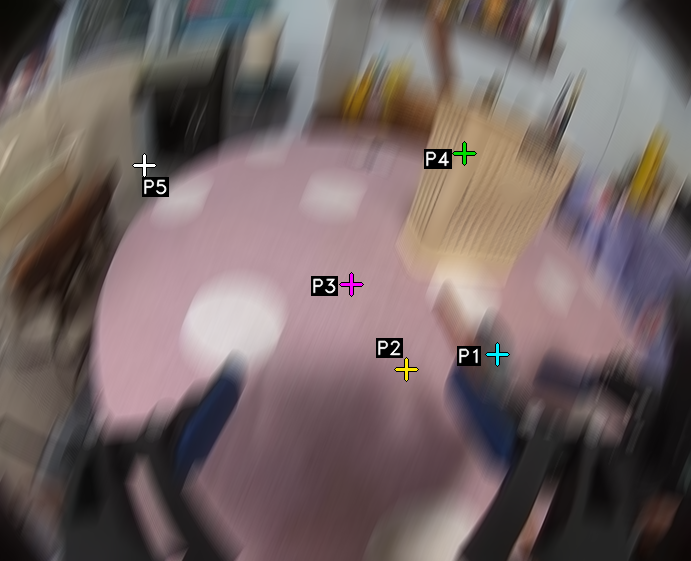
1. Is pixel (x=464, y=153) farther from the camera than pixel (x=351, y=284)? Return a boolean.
false
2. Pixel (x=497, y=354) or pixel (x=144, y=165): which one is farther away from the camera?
It's pixel (x=144, y=165).
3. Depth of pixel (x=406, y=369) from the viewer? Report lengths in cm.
Close to 16.4 cm.
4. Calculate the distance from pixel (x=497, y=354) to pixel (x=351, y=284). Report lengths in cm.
Best guess: 12.5 cm.
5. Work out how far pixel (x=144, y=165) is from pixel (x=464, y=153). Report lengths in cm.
~95.6 cm
